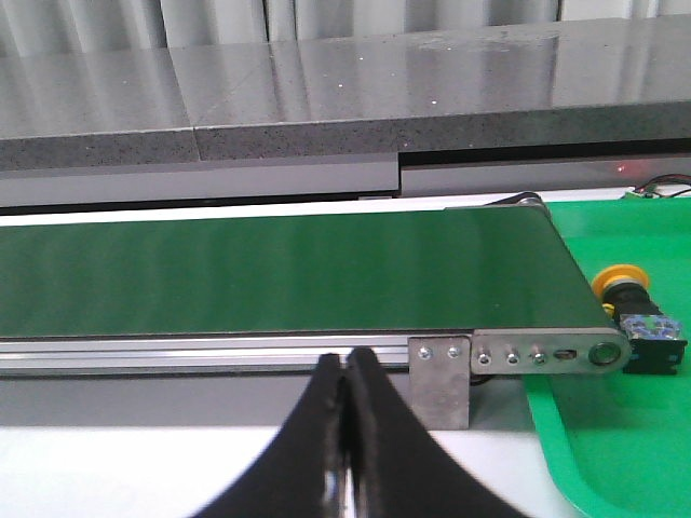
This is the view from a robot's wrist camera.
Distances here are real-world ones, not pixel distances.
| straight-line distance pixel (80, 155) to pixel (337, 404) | 0.602 metres. |
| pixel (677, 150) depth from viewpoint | 0.579 metres. |
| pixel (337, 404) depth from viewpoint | 0.089 metres. |
